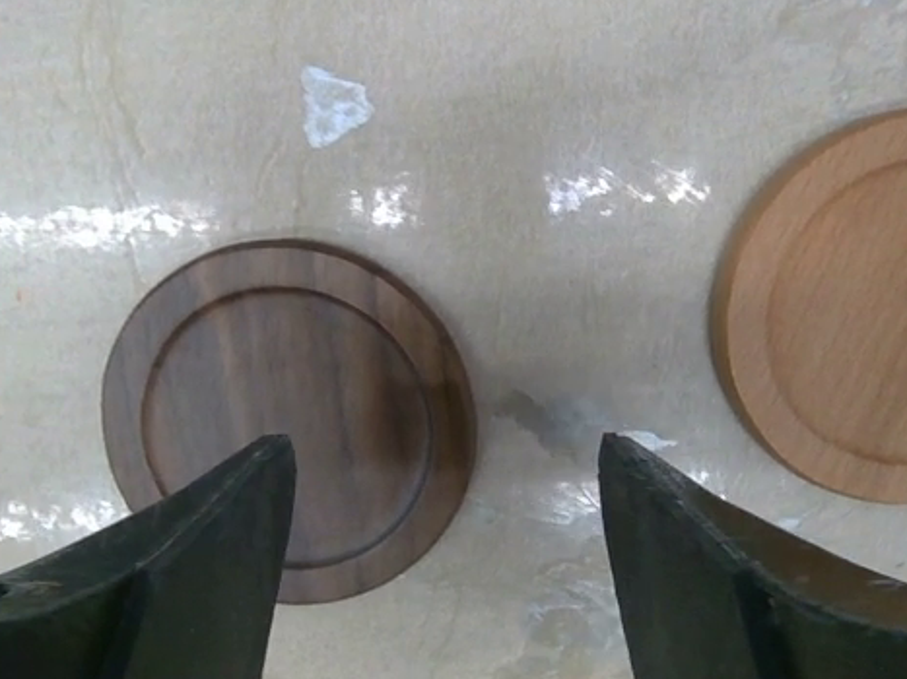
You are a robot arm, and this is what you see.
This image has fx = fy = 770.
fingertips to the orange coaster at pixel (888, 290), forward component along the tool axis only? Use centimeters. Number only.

4

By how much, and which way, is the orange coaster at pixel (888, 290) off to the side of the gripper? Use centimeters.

10 right

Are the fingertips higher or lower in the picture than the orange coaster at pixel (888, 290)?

lower

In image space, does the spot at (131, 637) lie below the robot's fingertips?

yes

